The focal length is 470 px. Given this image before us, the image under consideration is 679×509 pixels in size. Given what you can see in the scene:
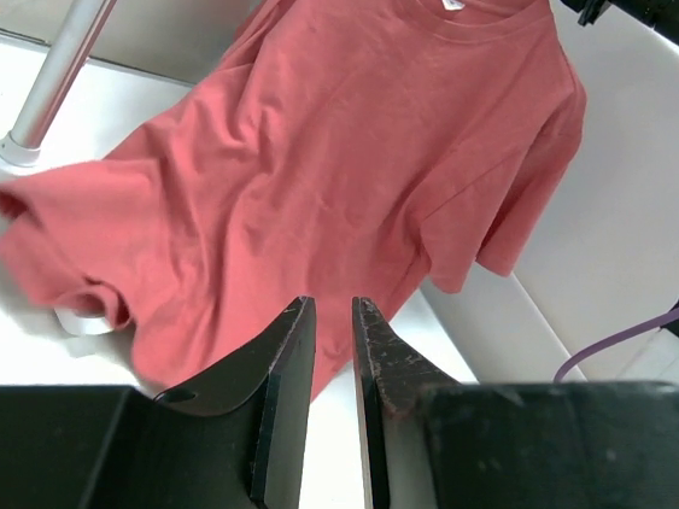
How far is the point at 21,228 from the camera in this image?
39.9 centimetres

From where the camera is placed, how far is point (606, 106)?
696mm

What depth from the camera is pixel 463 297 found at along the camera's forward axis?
0.864 m

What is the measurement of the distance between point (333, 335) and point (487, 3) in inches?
16.87

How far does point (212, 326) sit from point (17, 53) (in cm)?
39.0

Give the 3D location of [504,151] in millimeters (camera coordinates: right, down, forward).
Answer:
(182, -114, 515)

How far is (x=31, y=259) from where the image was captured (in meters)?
0.392

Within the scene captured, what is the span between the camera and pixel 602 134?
704mm

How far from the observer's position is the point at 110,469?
0.034 metres

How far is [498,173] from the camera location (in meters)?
0.522

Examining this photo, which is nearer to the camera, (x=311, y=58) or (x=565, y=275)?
(x=311, y=58)

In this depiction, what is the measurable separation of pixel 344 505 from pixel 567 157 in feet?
1.457

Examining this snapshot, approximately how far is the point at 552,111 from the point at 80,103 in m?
0.539

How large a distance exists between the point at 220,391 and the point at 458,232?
0.504 meters

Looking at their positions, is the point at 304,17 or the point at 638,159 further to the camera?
the point at 638,159

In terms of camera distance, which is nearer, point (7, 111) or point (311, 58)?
point (7, 111)

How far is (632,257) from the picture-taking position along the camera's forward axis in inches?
27.60

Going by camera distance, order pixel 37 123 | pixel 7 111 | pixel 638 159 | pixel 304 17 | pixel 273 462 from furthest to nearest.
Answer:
pixel 638 159 → pixel 304 17 → pixel 7 111 → pixel 37 123 → pixel 273 462

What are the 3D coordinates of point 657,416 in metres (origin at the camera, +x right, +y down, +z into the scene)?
(0.022, 0.011, 0.032)

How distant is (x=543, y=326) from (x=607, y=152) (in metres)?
0.296

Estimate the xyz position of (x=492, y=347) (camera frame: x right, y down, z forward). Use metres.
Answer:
(0.276, 0.168, 0.843)

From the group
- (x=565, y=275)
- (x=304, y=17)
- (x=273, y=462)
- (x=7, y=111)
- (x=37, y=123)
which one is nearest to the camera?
(x=273, y=462)

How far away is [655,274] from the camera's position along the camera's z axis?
2.250ft
